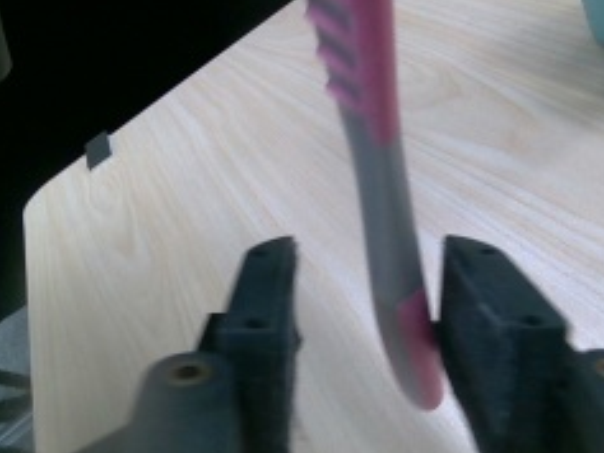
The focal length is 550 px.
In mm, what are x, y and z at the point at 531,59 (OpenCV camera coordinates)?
(108, -78, 259)

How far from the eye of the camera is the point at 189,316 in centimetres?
25.3

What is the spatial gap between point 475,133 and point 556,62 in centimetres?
5.1

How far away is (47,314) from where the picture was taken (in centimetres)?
31.3

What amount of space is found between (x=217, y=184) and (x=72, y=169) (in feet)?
0.59

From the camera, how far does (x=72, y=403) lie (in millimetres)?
252

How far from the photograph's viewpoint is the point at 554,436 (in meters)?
0.07

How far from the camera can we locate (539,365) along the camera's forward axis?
0.232ft

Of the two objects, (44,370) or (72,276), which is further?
(72,276)

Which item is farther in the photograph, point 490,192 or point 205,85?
point 205,85

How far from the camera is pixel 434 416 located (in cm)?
16.6

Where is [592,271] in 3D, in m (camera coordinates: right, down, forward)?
(0.093, 0.014, 0.173)

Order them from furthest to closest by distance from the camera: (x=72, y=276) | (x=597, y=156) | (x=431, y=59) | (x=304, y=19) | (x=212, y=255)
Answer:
(x=304, y=19) > (x=72, y=276) > (x=431, y=59) > (x=212, y=255) > (x=597, y=156)

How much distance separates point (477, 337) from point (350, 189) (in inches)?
7.18

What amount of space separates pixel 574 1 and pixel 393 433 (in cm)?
23.1

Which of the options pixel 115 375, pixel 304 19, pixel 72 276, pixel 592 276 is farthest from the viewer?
pixel 304 19

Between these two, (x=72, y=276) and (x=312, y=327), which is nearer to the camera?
(x=312, y=327)

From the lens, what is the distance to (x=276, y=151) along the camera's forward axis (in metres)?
0.31

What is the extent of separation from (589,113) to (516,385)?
0.18 metres

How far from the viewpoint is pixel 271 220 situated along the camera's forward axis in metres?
0.27

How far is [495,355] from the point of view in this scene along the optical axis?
7.3 centimetres

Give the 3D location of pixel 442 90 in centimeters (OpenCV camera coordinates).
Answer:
(7.0, -6.8, 27.6)

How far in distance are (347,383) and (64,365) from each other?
158 mm
